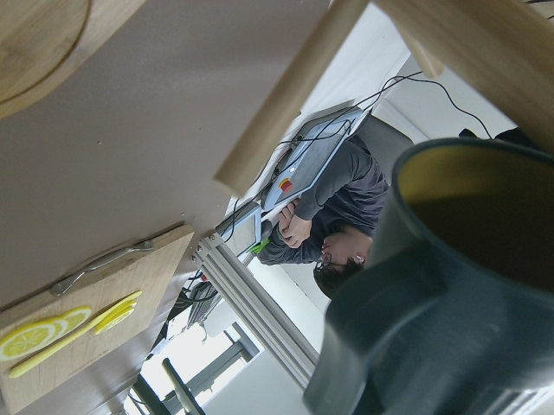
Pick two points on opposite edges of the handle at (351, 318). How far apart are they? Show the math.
Actual size ≈ 1.6 cm
Edge pixels: (331, 303), (384, 343)
Size in the image = √((384 - 331)² + (343 - 303)²) = 66 px
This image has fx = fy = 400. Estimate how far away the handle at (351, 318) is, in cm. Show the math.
Depth = focal length × actual size / size in the image = 400 × 1.6 / 66 = 9.7 cm
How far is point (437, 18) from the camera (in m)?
0.11
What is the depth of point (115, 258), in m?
0.44
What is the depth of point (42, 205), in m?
0.30
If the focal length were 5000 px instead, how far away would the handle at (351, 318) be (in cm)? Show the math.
Depth = focal length × actual size / size in the image = 5000 × 1.6 / 66 = 121.2 cm
